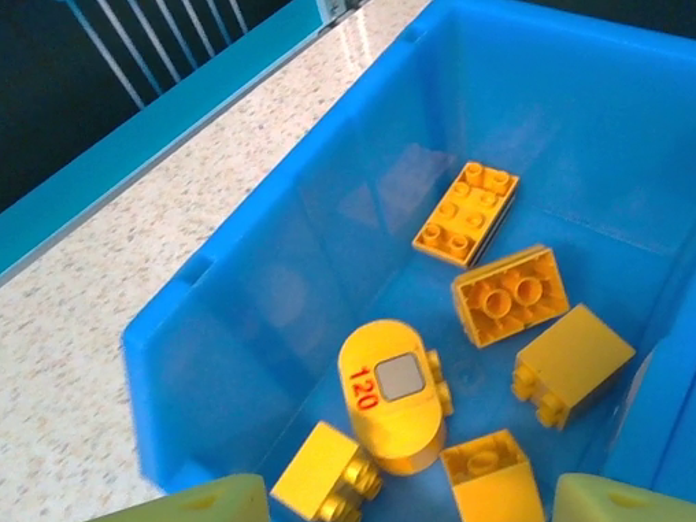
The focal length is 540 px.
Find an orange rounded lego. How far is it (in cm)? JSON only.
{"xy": [395, 391], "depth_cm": 22.8}
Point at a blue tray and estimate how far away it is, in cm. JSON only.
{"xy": [641, 137], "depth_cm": 23.3}
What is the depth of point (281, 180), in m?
0.196
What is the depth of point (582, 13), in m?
0.365
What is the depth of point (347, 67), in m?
0.404
